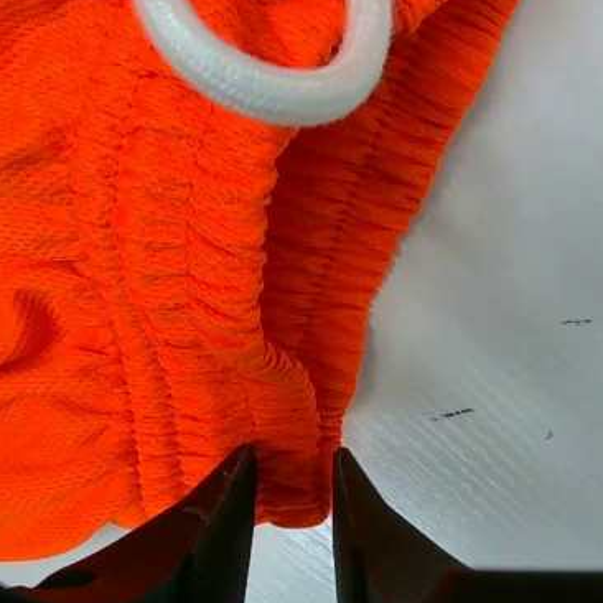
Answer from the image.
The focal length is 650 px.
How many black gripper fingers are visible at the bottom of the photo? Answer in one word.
Two
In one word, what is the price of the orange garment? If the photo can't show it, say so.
Unknown
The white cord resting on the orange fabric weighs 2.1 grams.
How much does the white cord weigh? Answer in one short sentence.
The white cord weighs 2.1 grams.
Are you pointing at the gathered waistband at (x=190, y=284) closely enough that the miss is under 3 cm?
no
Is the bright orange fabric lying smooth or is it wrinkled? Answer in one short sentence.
The orange fabric is wrinkled and gathered.
